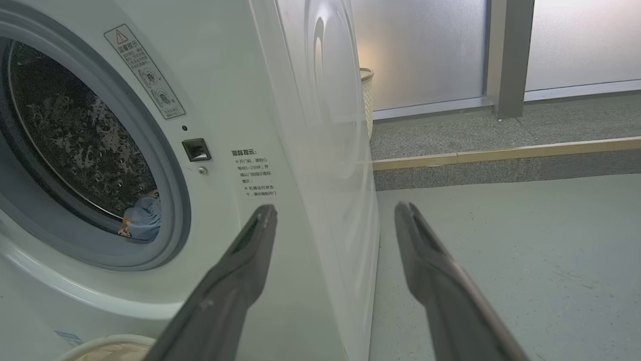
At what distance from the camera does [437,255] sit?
8.0 centimetres

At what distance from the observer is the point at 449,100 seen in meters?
1.182

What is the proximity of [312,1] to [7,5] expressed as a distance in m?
0.272

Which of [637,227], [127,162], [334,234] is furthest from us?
[637,227]

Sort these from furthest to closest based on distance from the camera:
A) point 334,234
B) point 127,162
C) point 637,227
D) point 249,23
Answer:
point 637,227 > point 127,162 > point 334,234 > point 249,23

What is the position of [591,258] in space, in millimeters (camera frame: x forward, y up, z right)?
(634, -175, 604)

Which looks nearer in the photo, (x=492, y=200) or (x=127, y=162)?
(x=127, y=162)

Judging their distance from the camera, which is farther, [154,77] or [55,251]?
[55,251]

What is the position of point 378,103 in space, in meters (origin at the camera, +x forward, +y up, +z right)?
(1.227, 0.318, 0.238)

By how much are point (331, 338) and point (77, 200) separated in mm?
442

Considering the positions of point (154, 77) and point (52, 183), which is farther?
point (52, 183)

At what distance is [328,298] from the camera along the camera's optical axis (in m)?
0.336

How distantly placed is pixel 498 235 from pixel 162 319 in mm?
750

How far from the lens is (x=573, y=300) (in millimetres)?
566

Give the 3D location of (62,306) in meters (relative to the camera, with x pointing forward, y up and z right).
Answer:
(0.505, -0.209, -0.427)

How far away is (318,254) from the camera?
12.00 inches

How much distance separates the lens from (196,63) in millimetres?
222

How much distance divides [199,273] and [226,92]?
0.266 metres

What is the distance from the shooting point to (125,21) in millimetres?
232

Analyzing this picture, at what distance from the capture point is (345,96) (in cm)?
45.8

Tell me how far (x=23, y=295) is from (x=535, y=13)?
151.3 centimetres

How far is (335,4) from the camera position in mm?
424

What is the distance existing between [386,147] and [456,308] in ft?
3.307
